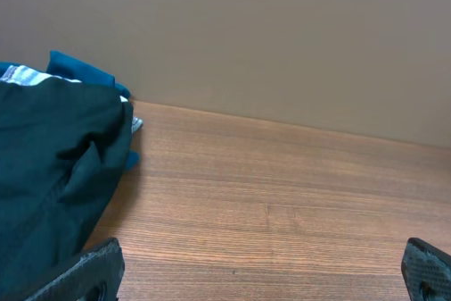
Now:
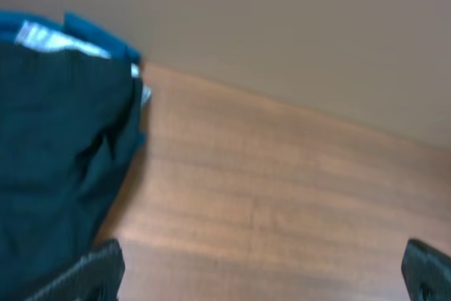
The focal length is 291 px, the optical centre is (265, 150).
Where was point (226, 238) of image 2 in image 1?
[242, 243]
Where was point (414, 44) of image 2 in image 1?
[393, 39]
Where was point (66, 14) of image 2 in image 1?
[51, 52]
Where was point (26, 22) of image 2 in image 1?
[11, 66]
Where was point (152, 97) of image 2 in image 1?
[144, 125]
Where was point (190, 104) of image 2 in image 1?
[183, 129]
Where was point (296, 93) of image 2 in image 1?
[289, 109]
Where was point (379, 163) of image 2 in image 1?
[389, 164]
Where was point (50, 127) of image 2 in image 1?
[31, 137]
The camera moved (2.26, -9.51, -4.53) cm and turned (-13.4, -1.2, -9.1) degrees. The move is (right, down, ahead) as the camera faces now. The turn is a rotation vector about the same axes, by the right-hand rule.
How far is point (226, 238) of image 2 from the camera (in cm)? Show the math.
Match in image 1: (242, 243)
Lens distortion: small
With the camera's turn undone = (242, 243) rotated by (13.4, 1.2, 9.1) degrees = (240, 168)
Shift in y = 168 - 238 = -70 px
Pixels from centre = 168 - 150 = 18 px
Depth = (focal length × move down - pixels from centre × move ahead) / shift = (291 × (-9.51) - 18 × (-4.53)) / (-70) = (-2767.41 - (-81.54)) / (-70) = -2685.87 / (-70) = 38.4 cm
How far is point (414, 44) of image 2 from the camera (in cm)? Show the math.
Match in image 1: (393, 39)
Lens distortion: small
With the camera's turn undone = (393, 39) rotated by (13.4, 1.2, 9.1) degrees = (440, -23)
Shift in y = -23 - 44 = -67 px
Pixels from centre = -23 - 150 = -173 px
Depth = (focal length × move down - pixels from centre × move ahead) / shift = (291 × (-9.51) - (-173) × (-4.53)) / (-67) = (-2767.41 - 783.69) / (-67) = -3551.1 / (-67) = 53.0 cm
